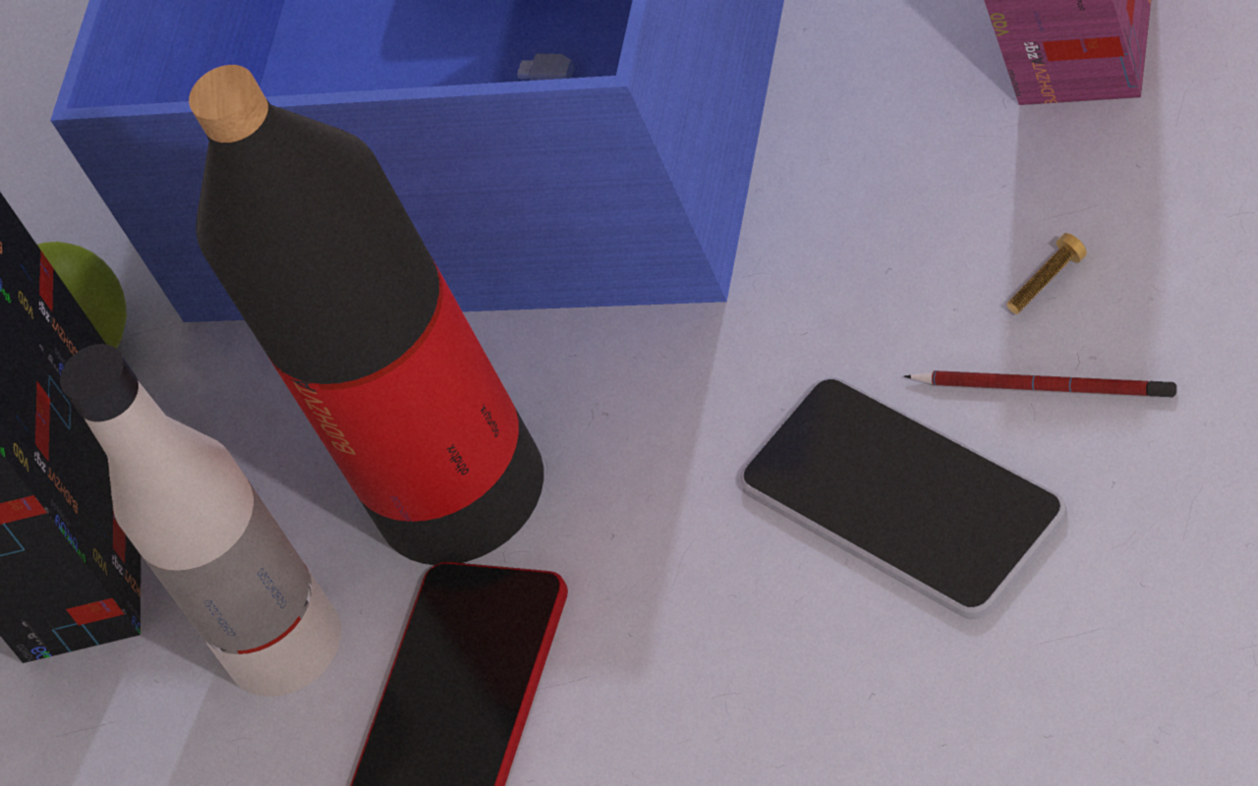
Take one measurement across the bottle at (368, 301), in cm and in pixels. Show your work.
Actual size ≈ 8.6 cm
Endpoints: (268, 357), (435, 264)
Apparent size = √((435 − 268)² + (357 − 264)²) = 191 px
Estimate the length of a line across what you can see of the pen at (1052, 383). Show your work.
Actual size ≈ 13.3 cm
Endpoints: (904, 376), (1176, 389)
Apparent size = √((1176 − 904)² + (389 − 376)²) = 272 px
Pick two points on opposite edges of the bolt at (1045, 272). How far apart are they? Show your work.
Actual size ≈ 4.8 cm
Endpoints: (1010, 309), (1079, 239)
Apparent size = √((1079 − 1010)² + (309 − 239)²) = 98 px
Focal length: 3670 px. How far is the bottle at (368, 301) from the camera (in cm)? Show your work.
Depth = focal length × actual size ÷ apparent size = 3670 × 8.6 ÷ 191 = 165.2 cm
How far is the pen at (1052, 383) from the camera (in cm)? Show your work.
Depth = focal length × actual size ÷ apparent size = 3670 × 13.3 ÷ 272 = 179.5 cm
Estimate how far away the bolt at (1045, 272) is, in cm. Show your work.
Depth = focal length × actual size ÷ apparent size = 3670 × 4.8 ÷ 98 = 179.8 cm
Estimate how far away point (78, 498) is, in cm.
177.1
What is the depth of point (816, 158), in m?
1.861
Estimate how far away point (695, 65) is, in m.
1.788
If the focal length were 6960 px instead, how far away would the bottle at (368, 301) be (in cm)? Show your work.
Depth = focal length × actual size ÷ apparent size = 6960 × 8.6 ÷ 191 = 313.4 cm
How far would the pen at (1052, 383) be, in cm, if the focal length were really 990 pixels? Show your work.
Depth = focal length × actual size ÷ apparent size = 990 × 13.3 ÷ 272 = 48.4 cm
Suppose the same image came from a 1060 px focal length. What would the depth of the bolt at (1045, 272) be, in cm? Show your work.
Depth = focal length × actual size ÷ apparent size = 1060 × 4.8 ÷ 98 = 51.9 cm
